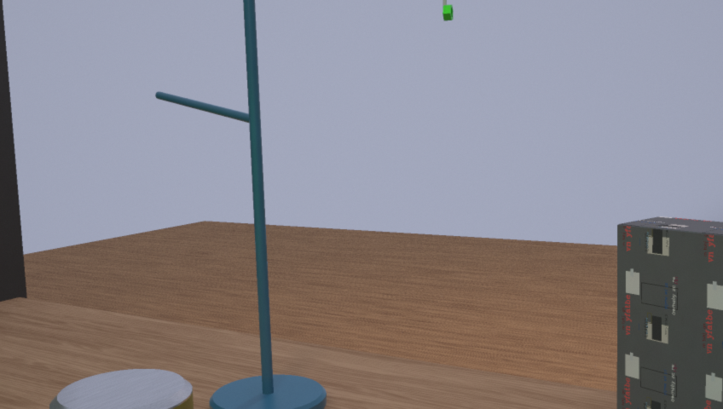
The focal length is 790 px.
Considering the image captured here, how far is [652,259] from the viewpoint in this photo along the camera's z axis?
60.5 centimetres

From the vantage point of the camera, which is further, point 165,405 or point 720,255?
point 720,255

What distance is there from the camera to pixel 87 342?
921 millimetres

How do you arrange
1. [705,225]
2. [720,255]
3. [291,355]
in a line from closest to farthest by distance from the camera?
[720,255] → [705,225] → [291,355]

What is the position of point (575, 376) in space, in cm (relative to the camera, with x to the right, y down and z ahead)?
(68.8, 55.1, 253.9)

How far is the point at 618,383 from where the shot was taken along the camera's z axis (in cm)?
64.1

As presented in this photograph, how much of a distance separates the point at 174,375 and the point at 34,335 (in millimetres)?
593

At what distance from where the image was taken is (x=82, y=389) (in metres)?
0.43

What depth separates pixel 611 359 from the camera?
8.851ft

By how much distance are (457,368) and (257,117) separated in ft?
1.05

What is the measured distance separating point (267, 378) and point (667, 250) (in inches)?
13.56

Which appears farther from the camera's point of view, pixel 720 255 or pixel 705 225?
pixel 705 225

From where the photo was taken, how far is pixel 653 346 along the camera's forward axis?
61.2cm

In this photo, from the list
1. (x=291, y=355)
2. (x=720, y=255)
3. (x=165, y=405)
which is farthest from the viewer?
(x=291, y=355)

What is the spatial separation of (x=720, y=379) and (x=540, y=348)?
2335 mm

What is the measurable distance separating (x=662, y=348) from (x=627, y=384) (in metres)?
0.05

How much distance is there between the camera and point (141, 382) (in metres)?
0.44

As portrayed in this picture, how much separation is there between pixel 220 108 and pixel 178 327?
37.5 cm

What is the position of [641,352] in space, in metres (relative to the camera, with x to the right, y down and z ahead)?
(0.220, 0.116, 0.621)

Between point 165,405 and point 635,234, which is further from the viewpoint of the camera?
point 635,234

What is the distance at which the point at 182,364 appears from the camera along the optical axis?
2.708 feet

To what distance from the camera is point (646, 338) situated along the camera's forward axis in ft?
2.02

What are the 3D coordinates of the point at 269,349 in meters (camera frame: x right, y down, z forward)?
(-0.079, 0.126, 0.684)
